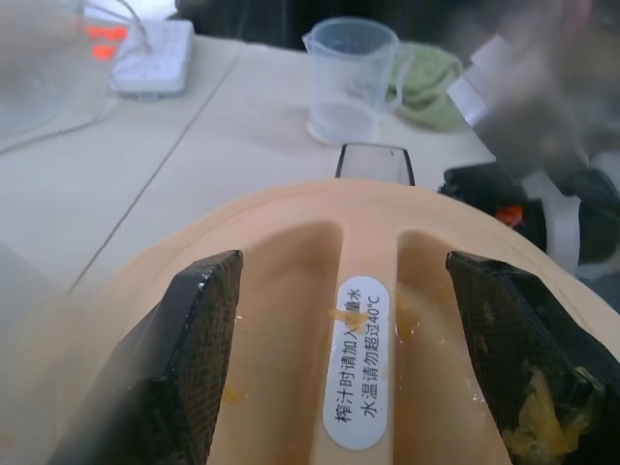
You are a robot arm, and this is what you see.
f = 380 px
Operator: what depth is the central ridge at (360, 292) at
A rough figure will do.
Robot: The distance between the lens and the central ridge at (360, 292) is 10 cm.
Operator: what is distance of the surface at (418, 65) to the camera
A rough figure will do.
Robot: Relative to the camera, the surface at (418, 65) sits at a depth of 50 cm.
Operator: Distance of the surface at (602, 170) relative to the central ridge at (360, 292)? A rough figure will do.
Robot: The central ridge at (360, 292) and the surface at (602, 170) sit about 13 cm from each other.
Operator: Under 9 cm from the camera, the surface at (173, 309)?
Robot: Yep.
Operator: Give me the range from the camera to the surface at (602, 170). A rough figure will do.
Robot: The surface at (602, 170) appears at a camera distance of 16 cm.
Operator: Camera-to-surface at (384, 131) range? A rough figure will do.
Robot: The camera sees the surface at (384, 131) at a depth of 47 cm.
Operator: Quick one: depth of the surface at (464, 232)? A rough figure will do.
Robot: The distance from the camera to the surface at (464, 232) is 12 cm.
Operator: The surface at (407, 90): more than 20 cm from the lens or not?
Robot: Yep.
